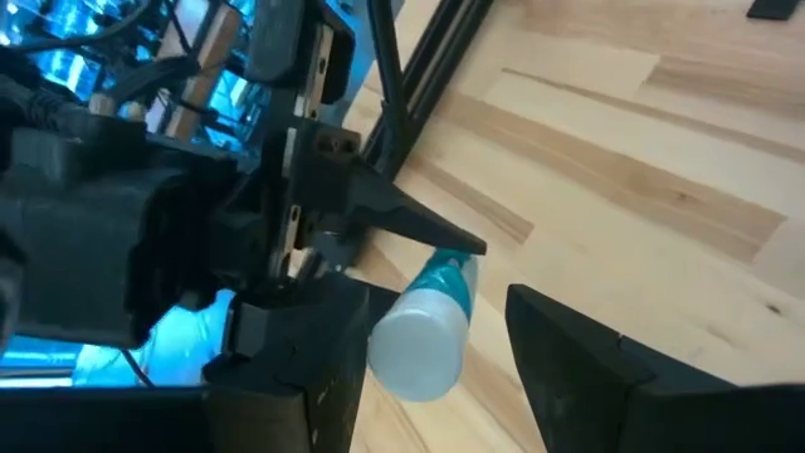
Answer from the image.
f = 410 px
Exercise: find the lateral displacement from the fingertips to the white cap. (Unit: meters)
left by 0.007
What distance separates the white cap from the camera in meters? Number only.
0.092
